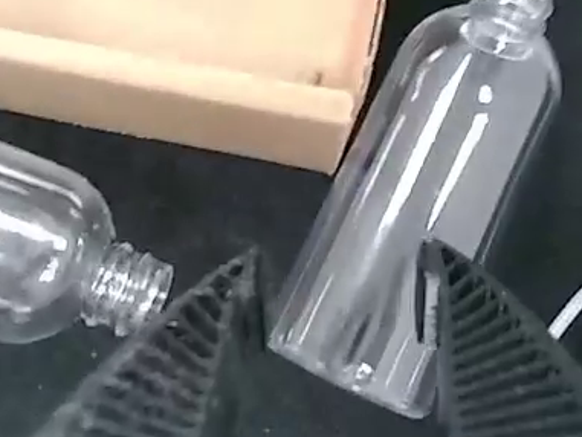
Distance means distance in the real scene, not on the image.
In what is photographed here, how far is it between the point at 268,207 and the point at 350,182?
0.111ft

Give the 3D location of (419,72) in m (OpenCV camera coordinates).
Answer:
(0.030, -0.034, 0.157)

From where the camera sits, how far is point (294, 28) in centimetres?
19.0

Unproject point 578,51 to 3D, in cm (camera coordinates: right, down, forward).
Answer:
(8.1, -4.7, 18.8)

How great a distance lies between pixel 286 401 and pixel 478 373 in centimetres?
8.7

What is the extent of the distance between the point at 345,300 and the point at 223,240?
1.85 inches

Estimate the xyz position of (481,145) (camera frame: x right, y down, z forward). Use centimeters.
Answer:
(4.3, -1.6, 15.1)

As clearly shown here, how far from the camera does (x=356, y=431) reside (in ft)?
0.58

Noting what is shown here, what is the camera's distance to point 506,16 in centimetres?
15.7

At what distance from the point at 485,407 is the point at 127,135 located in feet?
0.42

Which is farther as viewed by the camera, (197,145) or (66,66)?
(197,145)

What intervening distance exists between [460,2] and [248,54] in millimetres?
62

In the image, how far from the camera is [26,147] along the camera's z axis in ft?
0.62

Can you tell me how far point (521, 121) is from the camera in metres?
0.15

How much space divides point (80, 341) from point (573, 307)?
126 millimetres

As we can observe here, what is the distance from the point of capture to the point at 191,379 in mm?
102

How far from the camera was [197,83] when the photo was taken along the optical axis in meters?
0.14

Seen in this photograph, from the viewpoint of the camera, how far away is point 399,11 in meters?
0.19

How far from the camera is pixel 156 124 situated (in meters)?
0.17
